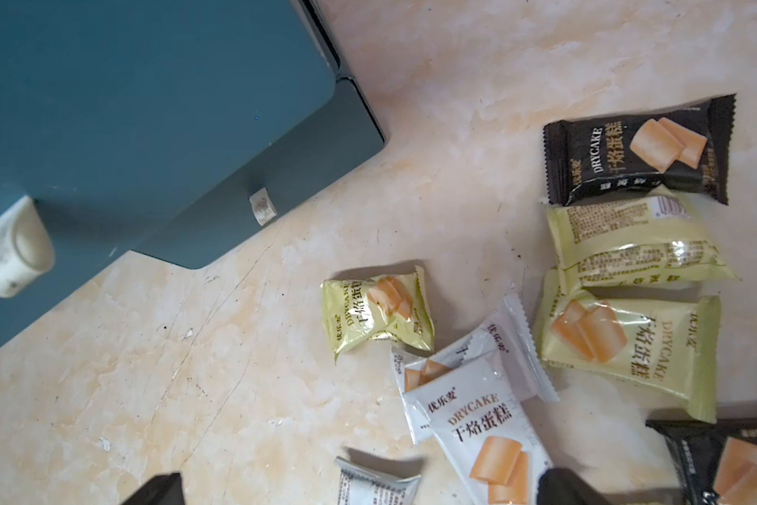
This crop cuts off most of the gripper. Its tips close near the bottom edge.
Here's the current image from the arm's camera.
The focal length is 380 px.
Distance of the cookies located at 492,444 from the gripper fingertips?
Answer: about 12.2 centimeters
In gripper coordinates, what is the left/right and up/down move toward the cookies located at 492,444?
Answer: 6.8 centimeters right / 6.5 centimeters down
